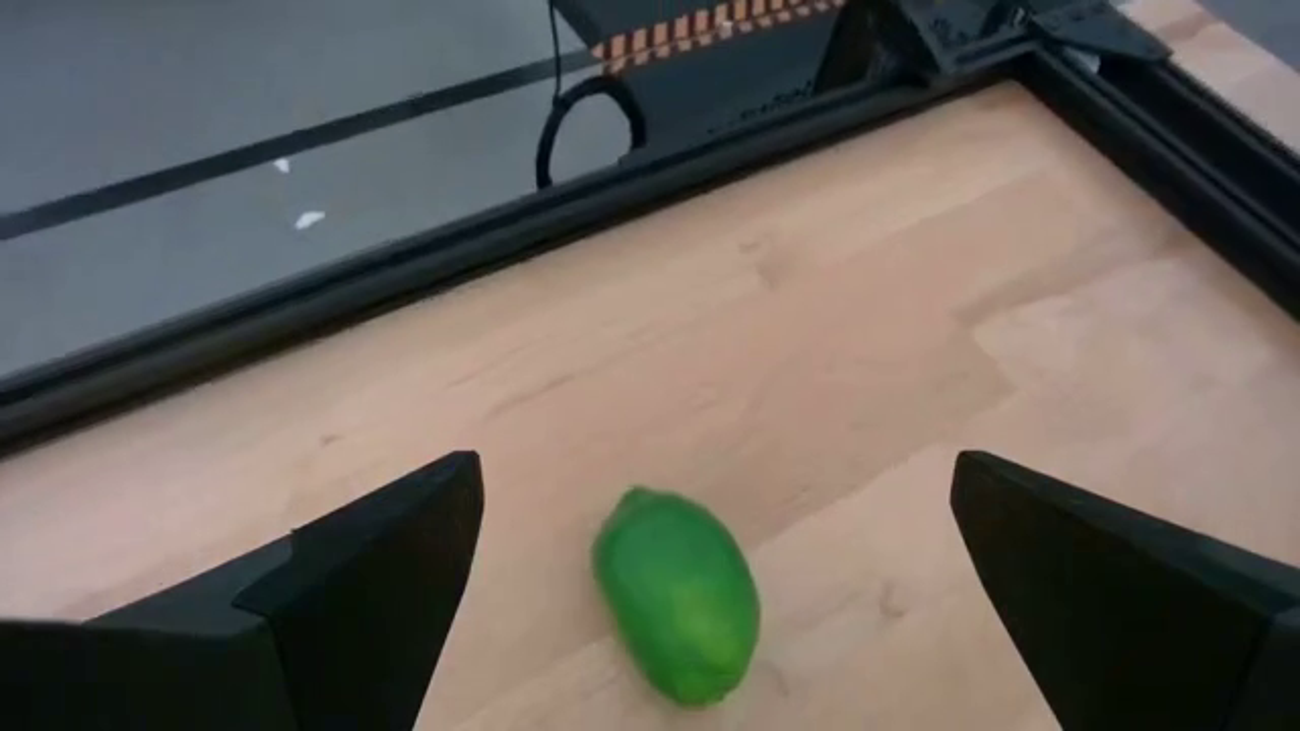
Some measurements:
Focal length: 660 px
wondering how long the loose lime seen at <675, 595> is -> 6.7 cm
